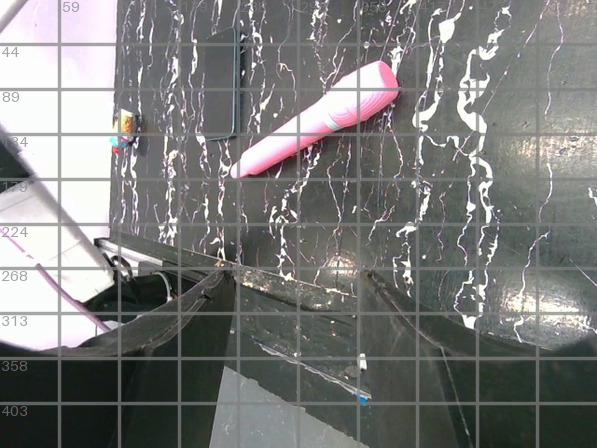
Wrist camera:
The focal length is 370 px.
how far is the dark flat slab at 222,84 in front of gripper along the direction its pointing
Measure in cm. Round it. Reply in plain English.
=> 40 cm.
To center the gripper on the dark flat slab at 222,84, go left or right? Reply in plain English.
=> Easy: left.
